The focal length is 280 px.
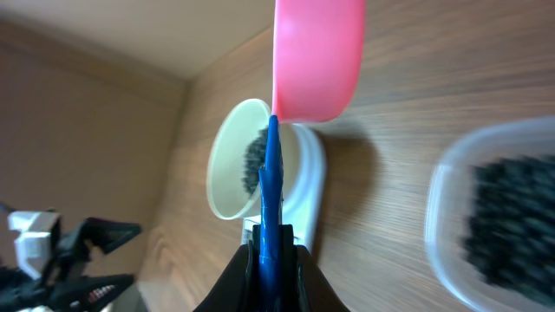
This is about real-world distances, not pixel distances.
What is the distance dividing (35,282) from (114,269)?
749 mm

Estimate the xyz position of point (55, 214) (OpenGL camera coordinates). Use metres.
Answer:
(-0.275, -0.074, -0.351)

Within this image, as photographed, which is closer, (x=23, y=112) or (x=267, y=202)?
(x=267, y=202)

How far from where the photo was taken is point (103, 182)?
3.139 ft

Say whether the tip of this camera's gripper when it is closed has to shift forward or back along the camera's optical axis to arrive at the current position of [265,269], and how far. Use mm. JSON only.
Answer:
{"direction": "back", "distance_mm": 17}

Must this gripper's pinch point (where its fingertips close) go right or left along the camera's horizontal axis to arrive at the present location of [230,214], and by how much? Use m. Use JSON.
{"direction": "left", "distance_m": 0.061}

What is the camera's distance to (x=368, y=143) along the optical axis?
1.107 ft

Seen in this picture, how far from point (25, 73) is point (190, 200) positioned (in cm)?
63.9

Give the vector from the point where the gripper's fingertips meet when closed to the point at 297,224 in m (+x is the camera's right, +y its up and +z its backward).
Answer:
(0.030, -0.057, -0.276)

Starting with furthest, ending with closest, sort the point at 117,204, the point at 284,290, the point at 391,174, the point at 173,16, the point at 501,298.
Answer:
the point at 117,204 > the point at 173,16 > the point at 391,174 > the point at 501,298 > the point at 284,290

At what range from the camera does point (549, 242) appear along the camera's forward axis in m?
0.171

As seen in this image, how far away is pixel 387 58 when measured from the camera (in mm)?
343

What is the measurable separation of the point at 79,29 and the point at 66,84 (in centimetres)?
17.7

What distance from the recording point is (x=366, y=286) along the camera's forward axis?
297 mm

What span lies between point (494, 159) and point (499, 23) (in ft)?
0.475

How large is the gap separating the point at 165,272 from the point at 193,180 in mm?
285

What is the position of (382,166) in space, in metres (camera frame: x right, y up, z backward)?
(0.121, -0.013, -0.314)

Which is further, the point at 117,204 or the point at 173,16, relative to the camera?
the point at 117,204

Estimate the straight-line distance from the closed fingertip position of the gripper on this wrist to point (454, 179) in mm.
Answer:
158

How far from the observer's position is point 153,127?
104.0cm

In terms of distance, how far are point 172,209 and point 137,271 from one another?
13.11 inches

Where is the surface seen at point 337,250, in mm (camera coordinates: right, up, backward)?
(76, -114, -338)

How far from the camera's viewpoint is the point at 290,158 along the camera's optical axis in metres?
0.346

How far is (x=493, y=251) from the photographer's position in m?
0.183

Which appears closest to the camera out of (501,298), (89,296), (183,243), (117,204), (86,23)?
(501,298)

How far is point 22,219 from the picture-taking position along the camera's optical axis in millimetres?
328

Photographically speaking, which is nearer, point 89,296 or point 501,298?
point 501,298
